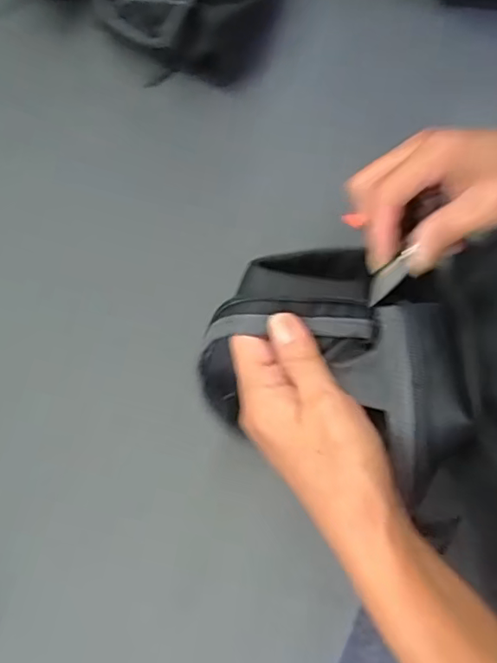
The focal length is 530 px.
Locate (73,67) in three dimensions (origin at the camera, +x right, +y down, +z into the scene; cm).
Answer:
(-16.0, -24.1, 42.8)

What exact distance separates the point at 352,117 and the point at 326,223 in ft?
0.360

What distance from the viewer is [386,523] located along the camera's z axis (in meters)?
0.259

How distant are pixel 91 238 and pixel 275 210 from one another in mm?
184

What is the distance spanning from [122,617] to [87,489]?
9.9 centimetres

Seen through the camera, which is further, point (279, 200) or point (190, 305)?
point (190, 305)

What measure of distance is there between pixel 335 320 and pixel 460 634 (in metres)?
0.135

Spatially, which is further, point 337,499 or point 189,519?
point 189,519

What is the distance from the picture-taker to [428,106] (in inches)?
19.75

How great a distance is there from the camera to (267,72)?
448mm

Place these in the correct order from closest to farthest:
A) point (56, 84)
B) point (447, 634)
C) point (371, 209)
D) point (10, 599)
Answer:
point (447, 634) < point (371, 209) < point (56, 84) < point (10, 599)

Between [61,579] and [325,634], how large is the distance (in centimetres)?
21.3

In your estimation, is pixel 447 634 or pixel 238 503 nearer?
pixel 447 634

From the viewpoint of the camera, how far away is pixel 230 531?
1.647 feet

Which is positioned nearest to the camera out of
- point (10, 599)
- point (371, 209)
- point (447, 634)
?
point (447, 634)

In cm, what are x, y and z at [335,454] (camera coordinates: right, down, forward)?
(3.7, 4.9, 25.5)

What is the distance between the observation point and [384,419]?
279 millimetres

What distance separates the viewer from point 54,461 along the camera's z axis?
507mm

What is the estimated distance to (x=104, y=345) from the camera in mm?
533

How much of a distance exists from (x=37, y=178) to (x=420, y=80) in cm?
38.2

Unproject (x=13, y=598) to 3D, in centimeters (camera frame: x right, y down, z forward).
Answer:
(-19.5, 20.9, 47.5)

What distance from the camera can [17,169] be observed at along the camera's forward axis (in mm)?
462

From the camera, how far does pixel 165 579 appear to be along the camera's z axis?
49.3 centimetres
